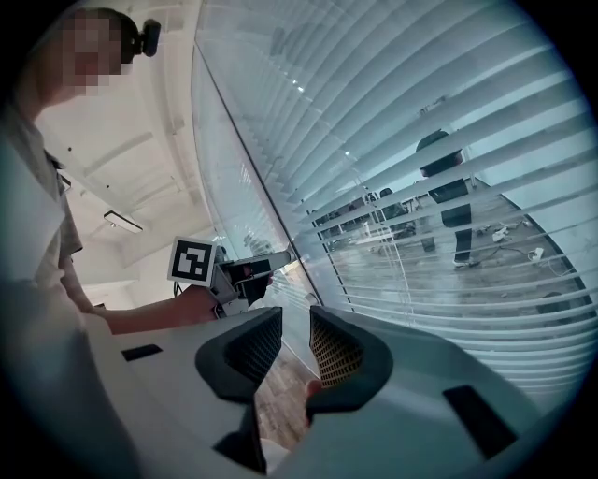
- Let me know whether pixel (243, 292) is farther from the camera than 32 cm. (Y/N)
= N
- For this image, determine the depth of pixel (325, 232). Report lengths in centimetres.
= 21.8
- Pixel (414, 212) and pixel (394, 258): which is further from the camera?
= pixel (394, 258)
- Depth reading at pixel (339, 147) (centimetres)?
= 13.9
